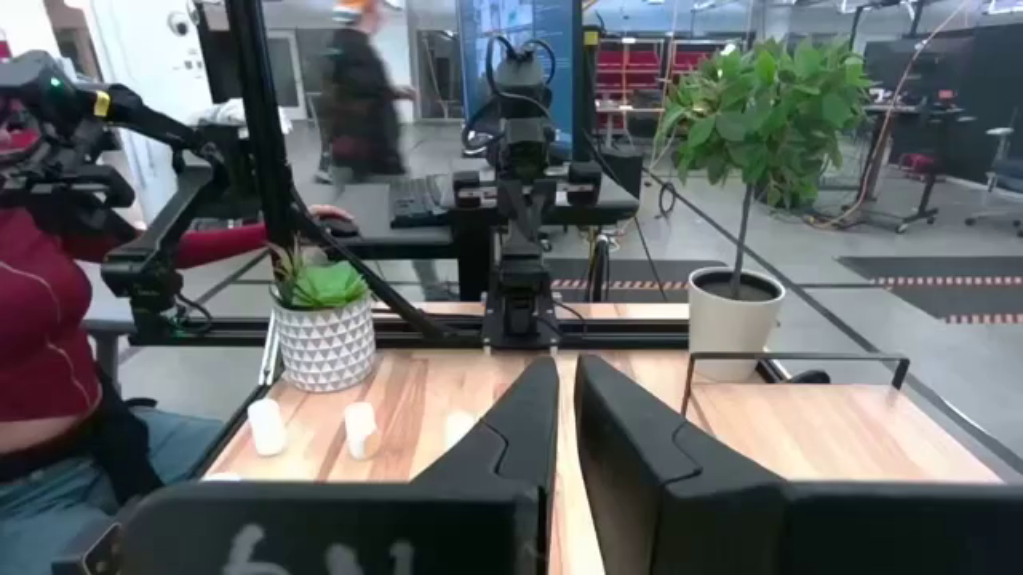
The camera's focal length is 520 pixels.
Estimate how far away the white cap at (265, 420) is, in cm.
65.9
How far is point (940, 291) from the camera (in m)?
3.37
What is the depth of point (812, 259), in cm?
390.7
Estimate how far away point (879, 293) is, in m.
3.34
